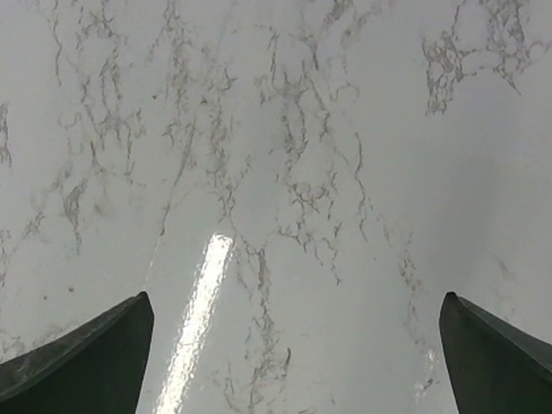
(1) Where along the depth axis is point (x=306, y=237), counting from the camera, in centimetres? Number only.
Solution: 33.8
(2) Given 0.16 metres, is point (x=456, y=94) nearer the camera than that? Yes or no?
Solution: No.
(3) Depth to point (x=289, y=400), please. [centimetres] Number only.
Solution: 33.5
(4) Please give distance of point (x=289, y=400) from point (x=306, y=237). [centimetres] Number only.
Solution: 10.8
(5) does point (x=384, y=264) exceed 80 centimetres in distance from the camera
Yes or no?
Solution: No.
